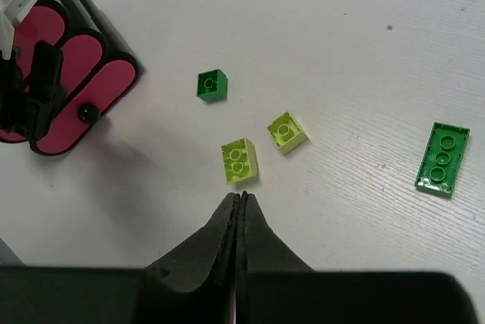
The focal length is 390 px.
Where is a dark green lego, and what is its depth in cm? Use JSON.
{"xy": [442, 159], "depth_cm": 35.4}
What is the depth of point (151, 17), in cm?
59.1
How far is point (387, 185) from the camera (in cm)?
37.5
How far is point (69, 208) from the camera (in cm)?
54.8
